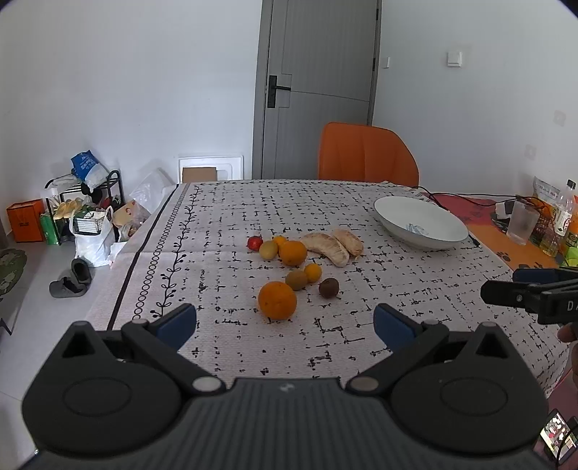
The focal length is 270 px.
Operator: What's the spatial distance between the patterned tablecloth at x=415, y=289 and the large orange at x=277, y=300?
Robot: 20.4 cm
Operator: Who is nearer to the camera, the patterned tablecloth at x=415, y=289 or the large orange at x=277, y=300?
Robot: the large orange
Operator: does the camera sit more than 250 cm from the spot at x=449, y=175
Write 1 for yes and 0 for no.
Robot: 0
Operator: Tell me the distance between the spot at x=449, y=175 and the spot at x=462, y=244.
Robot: 88.7 cm
